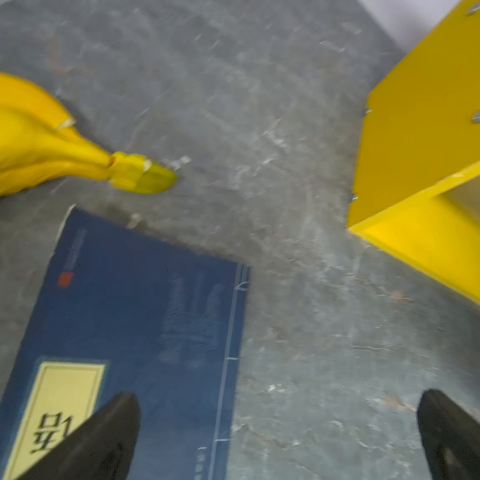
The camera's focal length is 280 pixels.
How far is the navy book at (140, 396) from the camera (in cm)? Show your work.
Actual size ≈ 13.1 cm
Edges: (17, 355), (230, 426)
Size in pixels = √((230 - 17)² + (426 - 355)²) = 225 px
Depth = focal length × actual size / size in pixels = 280 × 13.1 / 225 = 16.3 cm
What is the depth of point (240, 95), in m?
0.29
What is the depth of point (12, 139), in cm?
14.5
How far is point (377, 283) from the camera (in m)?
0.31
